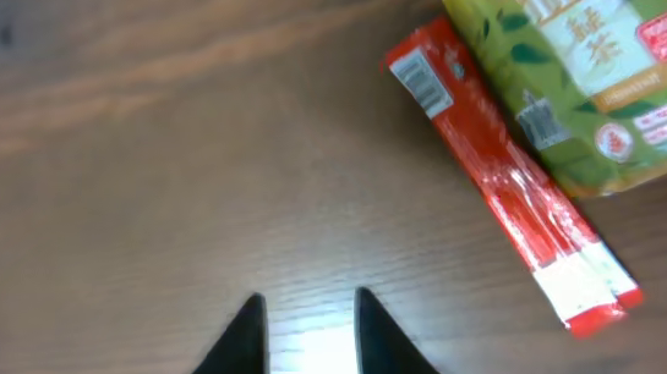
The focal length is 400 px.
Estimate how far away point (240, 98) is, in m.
0.223
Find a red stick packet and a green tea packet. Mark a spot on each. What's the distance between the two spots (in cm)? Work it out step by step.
Red stick packet: pixel (501, 170), depth ≈ 18.0 cm
Green tea packet: pixel (575, 71), depth ≈ 14.9 cm
Gap across the image ≈ 3.9 cm
Depth gap = 18.0 − 14.9 = 3.1 cm
Straight-line distance = √(gap across the image² + depth gap²) = √(3.9² + 3.1²) = 5.0 cm
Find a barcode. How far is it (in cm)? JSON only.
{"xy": [415, 77], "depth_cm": 19.3}
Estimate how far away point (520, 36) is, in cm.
15.7
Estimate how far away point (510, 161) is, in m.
0.179
